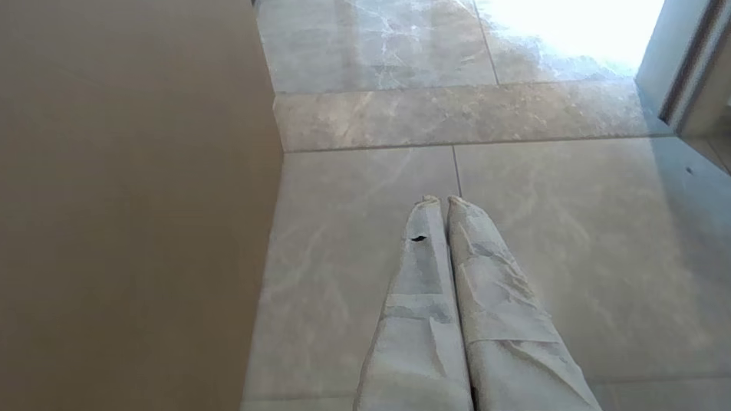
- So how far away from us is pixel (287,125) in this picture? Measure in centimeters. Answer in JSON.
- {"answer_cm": 130.3}
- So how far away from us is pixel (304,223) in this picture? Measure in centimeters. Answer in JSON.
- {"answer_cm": 105.6}
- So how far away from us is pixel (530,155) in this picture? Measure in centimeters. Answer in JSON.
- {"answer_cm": 115.3}
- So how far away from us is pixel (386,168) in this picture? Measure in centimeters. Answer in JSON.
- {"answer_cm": 116.0}
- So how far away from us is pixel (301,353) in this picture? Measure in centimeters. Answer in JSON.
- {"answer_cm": 84.1}
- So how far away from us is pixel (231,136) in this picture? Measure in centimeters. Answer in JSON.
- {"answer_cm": 85.0}
